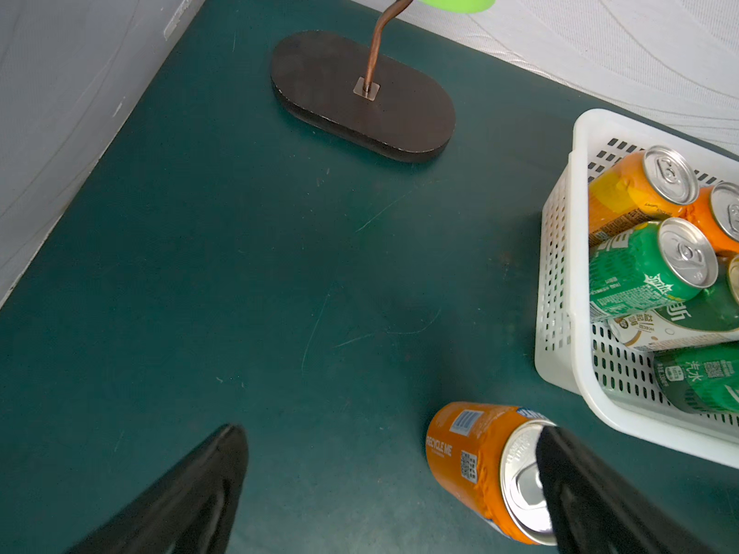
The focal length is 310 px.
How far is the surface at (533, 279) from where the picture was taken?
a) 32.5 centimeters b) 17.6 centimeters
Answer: a
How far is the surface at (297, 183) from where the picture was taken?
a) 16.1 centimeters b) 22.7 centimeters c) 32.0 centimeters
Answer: c
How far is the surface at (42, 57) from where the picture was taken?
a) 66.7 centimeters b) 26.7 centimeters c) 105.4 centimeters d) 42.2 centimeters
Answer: b
